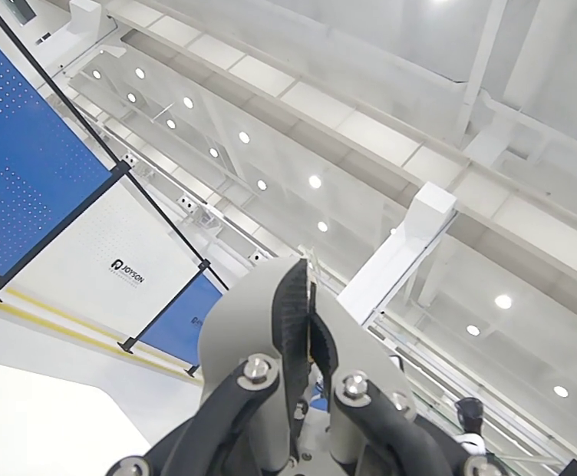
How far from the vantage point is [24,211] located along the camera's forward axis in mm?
2238

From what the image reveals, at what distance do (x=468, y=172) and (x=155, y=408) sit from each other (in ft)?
13.543

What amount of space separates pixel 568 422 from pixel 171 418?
6.712 m

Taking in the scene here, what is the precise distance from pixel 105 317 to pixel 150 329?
60.2cm

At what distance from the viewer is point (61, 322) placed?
2.796 m

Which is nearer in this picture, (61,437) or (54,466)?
(54,466)

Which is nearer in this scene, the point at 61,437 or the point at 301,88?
the point at 61,437

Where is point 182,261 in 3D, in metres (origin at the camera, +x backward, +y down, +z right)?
(-3.545, 0.225, -0.992)

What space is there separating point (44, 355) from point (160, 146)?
6909 millimetres

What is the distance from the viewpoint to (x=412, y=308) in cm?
696.1

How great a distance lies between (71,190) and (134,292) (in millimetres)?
1178

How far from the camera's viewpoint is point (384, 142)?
4.892 meters

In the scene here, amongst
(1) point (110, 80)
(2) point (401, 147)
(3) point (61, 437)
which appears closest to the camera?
(3) point (61, 437)

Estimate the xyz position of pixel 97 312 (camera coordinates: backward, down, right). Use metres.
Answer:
(-3.079, 0.611, -1.585)

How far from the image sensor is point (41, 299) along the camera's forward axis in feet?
8.648

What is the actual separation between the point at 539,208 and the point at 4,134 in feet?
15.453

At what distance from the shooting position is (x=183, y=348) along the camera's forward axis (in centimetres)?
431.1

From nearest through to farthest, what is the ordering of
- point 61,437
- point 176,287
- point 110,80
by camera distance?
1. point 61,437
2. point 176,287
3. point 110,80

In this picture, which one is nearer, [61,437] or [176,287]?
[61,437]

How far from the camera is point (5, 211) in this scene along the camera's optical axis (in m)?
2.153

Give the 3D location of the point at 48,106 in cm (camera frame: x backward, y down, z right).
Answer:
(-207.6, -68.5, -125.3)

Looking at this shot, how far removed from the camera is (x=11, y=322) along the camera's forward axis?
2171 mm

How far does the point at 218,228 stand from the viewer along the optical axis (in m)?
7.842
